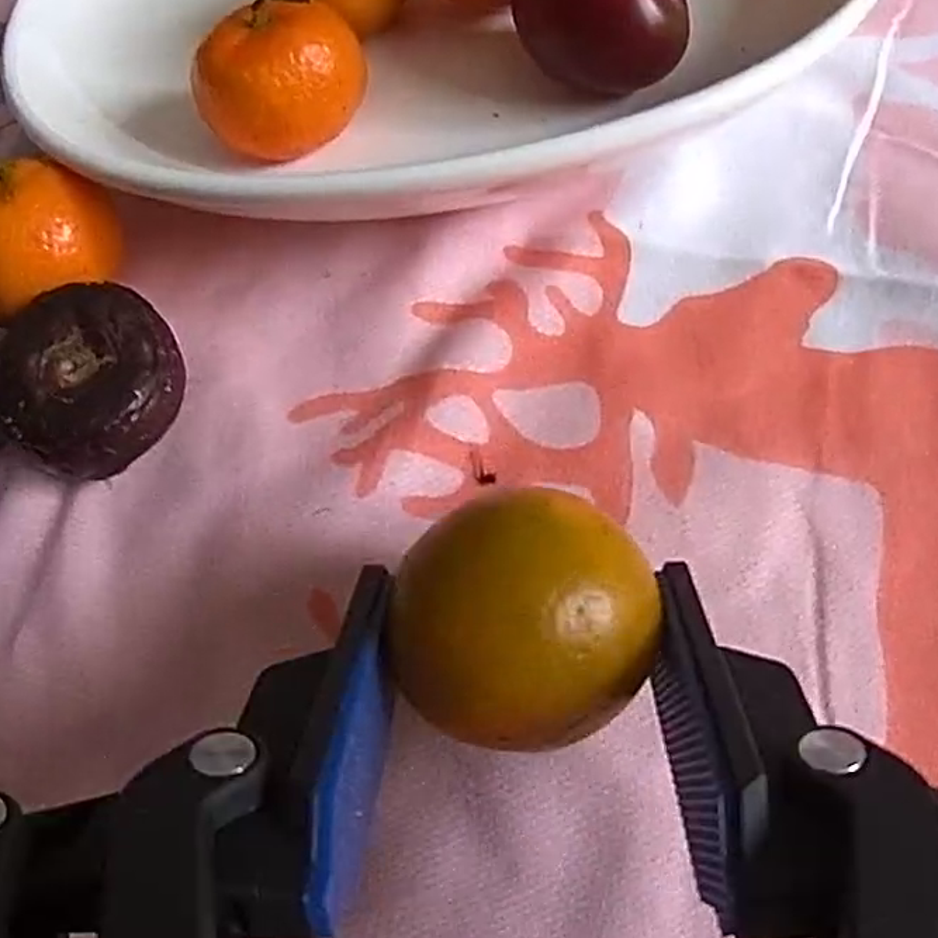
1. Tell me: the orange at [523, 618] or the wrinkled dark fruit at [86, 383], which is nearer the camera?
The orange is in front.
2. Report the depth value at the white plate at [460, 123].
Somewhere near 19.4 cm.
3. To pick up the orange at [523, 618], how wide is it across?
Around 3.7 cm, I'd say.
